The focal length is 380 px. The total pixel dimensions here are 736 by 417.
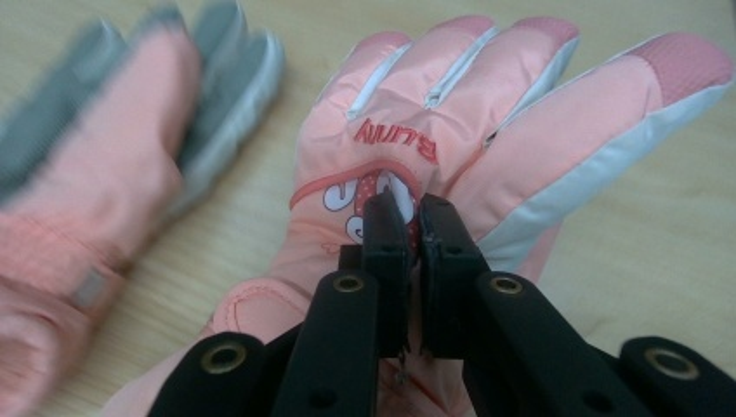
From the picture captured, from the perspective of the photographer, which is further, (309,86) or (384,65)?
(309,86)

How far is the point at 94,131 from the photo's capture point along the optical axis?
0.484ft

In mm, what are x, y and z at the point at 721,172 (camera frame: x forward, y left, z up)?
(228, -215, 21)

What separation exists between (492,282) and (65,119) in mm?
185

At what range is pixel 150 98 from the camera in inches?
6.04

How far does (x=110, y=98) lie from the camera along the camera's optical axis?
0.502ft

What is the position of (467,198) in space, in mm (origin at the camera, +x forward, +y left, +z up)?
(122, -32, 3)

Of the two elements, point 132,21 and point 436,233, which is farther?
point 132,21

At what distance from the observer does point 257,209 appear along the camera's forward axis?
0.19 metres

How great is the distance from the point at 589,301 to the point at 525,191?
10.6 cm

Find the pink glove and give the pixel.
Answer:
(434, 112)

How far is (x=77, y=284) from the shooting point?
133mm

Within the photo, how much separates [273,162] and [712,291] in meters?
0.23

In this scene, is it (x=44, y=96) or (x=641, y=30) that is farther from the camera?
(x=641, y=30)

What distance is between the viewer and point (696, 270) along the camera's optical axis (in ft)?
0.64

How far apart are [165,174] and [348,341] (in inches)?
4.92

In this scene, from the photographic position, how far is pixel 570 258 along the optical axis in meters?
0.19

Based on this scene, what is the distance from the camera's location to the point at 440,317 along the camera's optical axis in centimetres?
7.9
